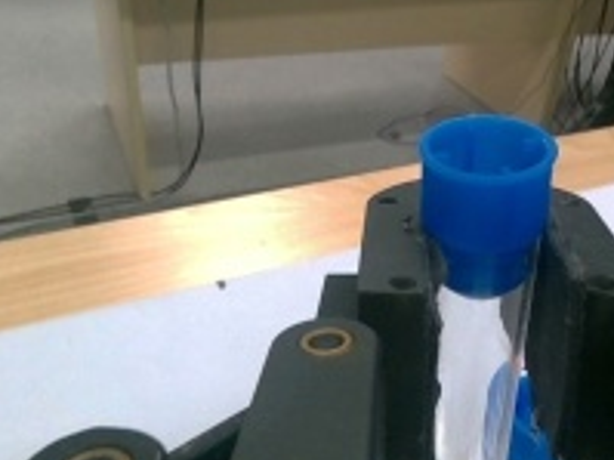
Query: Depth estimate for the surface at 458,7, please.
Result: 67.2 in.
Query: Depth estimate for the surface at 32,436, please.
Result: 10.7 in.
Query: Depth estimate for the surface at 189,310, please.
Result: 13.1 in.
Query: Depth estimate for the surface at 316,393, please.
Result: 2.6 in.
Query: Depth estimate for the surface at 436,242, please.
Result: 3.7 in.
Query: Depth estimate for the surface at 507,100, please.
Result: 82.4 in.
